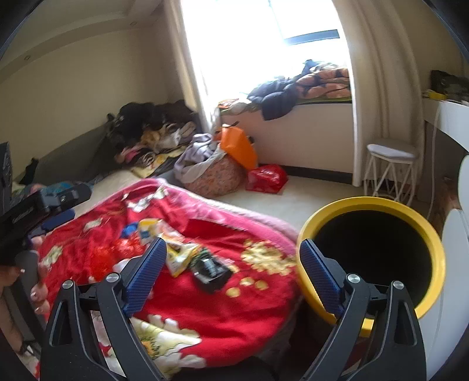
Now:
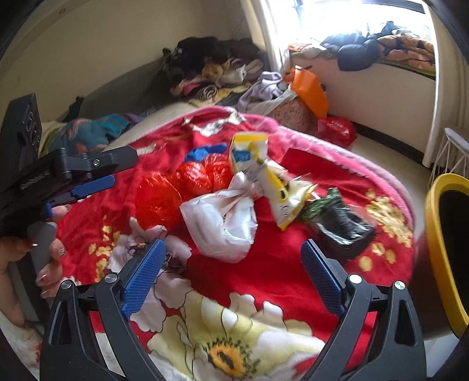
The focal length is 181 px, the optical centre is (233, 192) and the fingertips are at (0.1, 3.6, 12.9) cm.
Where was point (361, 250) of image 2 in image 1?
[223, 284]
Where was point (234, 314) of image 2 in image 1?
[147, 324]
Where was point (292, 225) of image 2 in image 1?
[184, 273]
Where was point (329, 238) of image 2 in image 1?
[198, 279]
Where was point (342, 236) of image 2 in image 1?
[207, 276]
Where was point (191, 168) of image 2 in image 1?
[120, 243]
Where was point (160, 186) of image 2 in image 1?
[103, 256]
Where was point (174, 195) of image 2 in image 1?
[112, 261]
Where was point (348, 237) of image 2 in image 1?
[210, 277]
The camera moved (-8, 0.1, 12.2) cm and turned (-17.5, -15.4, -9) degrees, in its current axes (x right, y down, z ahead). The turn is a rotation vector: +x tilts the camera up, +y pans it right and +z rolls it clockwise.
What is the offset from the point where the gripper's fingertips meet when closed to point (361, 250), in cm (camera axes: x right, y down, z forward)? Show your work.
Same point in image 1: (223, 284)
Lens distortion: too large to triangulate
Estimated depth: about 12.5 cm
Right of the camera: about 11.5 cm
Down from the camera: about 5.2 cm
Offset = (right, down, depth) - fingertips = (11.5, 5.2, 12.5) - (0.1, 3.6, 12.9) = (11.4, 1.6, -0.4) cm
Between the fingers? no
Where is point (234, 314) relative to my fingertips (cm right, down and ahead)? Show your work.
Same point in image 1: (147, 324)
Lens distortion: too large to triangulate
Estimated depth: about 11.6 cm
Right of the camera: about 0.1 cm
Down from the camera: about 9.4 cm
Offset = (right, down, depth) - fingertips = (0.1, 9.4, 11.6) - (0.1, 3.6, 12.9) = (0.0, 5.8, -1.3) cm
Between the fingers? no
